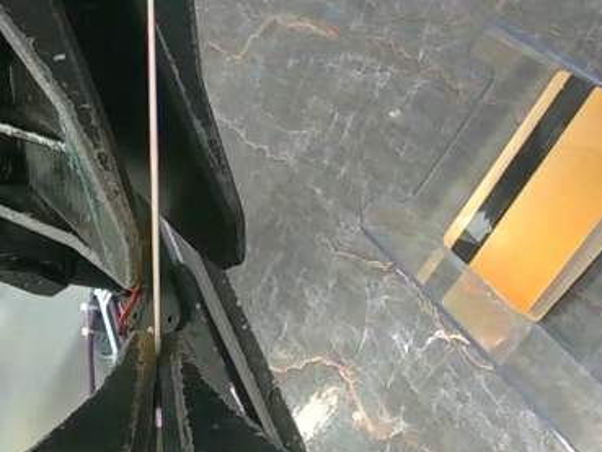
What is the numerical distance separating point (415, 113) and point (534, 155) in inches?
3.13

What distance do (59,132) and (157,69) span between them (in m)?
0.027

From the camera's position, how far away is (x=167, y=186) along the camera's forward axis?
0.162 metres

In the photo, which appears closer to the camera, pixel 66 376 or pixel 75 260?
pixel 75 260

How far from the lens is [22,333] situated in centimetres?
79.0

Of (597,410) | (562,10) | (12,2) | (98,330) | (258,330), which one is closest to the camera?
(12,2)

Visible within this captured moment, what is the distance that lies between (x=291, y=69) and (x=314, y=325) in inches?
6.85

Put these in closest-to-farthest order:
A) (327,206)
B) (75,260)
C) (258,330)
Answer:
1. (327,206)
2. (258,330)
3. (75,260)

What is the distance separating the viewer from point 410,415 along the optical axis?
0.351 metres

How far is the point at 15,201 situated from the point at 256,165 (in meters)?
0.314

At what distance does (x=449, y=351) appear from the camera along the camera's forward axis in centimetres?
34.2

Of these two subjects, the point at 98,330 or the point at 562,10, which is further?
the point at 98,330

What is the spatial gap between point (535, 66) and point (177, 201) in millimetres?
229

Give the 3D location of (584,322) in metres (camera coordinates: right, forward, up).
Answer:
(0.108, 0.298, -0.038)

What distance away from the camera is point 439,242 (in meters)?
0.358

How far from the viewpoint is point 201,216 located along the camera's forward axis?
15.7 cm

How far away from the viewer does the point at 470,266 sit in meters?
0.340

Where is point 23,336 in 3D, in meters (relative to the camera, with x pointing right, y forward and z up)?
(-0.328, 0.787, -0.131)

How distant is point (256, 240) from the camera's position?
47.1cm

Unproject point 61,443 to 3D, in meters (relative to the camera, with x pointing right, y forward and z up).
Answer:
(-0.029, 0.082, -0.027)

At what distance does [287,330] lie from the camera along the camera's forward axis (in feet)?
1.414

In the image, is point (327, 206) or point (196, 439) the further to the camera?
point (327, 206)

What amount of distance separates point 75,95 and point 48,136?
0.019 metres
